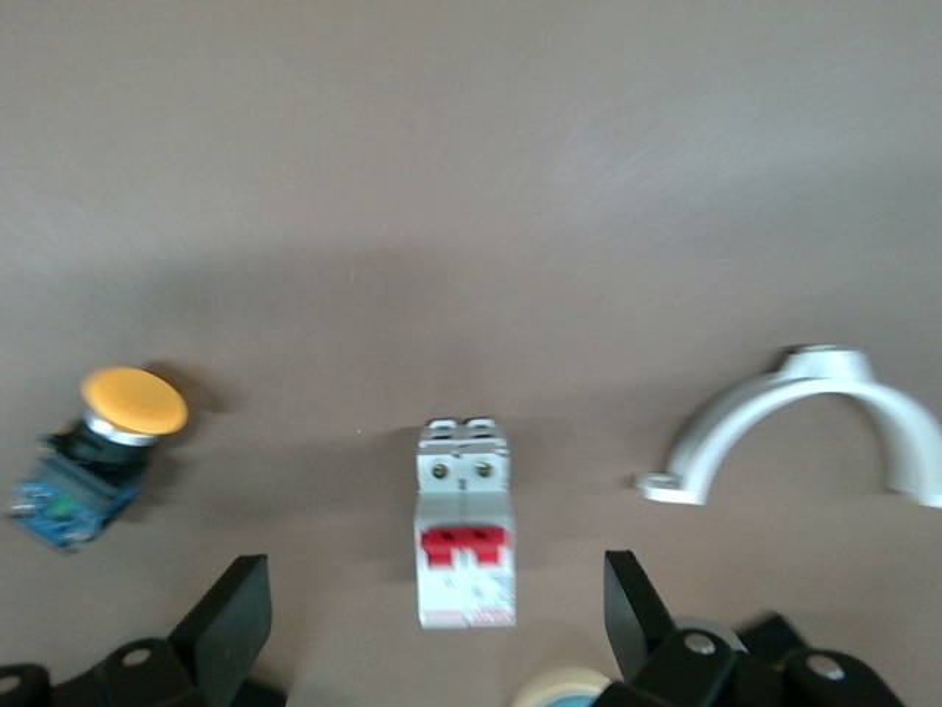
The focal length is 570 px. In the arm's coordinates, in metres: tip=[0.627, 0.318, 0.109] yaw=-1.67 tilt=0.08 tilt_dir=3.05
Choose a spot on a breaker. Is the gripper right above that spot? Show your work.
Breaker: at (465, 523)
Where the gripper would land: (445, 478)
Offset right in the image ~ 0.008 m
Offset up in the image ~ -0.009 m
Image right, in the arm's axes = (cos(yaw), sin(yaw)) = (cos(-1.67), sin(-1.67)) = (-0.099, -0.995)
Image up, in the arm's axes = (-sin(yaw), cos(yaw)) = (0.995, -0.099)
Move = offset right * image right + offset up * image up = 0.008 * (-0.099, -0.995) + (-0.009) * (0.995, -0.099) = (-0.010, -0.007) m
Goal = tip + move = (0.627, 0.318) + (-0.010, -0.007) = (0.617, 0.311) m
Length of the move = sqrt((-0.010)**2 + (-0.007)**2) = 0.012 m
Lined up (within 0.02 m)? 0.012 < 0.02, so yes
